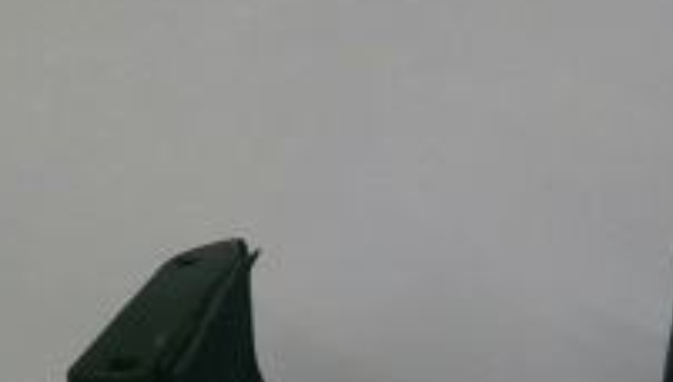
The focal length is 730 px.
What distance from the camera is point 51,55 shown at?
25.2cm

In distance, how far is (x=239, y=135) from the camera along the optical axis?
0.201m

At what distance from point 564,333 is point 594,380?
1.2 cm

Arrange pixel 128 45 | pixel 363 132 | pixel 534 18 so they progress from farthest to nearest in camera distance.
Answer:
1. pixel 128 45
2. pixel 534 18
3. pixel 363 132

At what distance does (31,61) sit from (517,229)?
0.173m

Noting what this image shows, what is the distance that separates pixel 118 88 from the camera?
22.9 centimetres

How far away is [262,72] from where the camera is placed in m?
0.223

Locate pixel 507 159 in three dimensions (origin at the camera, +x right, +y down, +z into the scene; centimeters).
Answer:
(4.2, -0.8, 17.5)

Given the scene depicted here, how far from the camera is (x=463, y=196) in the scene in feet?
0.553

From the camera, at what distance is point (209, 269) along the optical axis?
0.296 ft

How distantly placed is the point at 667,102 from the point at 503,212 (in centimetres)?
5.8

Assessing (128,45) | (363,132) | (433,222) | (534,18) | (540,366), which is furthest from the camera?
(128,45)

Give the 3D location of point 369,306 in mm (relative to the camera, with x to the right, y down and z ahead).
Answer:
(7, 24, 149)

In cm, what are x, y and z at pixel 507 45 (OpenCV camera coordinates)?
(5.0, -4.2, 21.2)

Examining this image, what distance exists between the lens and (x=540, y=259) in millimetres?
150

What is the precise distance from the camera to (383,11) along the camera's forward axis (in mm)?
238

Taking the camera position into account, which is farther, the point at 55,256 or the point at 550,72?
the point at 550,72

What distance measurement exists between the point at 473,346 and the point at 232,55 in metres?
0.133

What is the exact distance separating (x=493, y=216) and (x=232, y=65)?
0.103 meters

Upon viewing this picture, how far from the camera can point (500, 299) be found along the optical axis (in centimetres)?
14.4

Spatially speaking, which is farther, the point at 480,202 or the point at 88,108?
the point at 88,108

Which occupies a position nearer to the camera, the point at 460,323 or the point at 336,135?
the point at 460,323
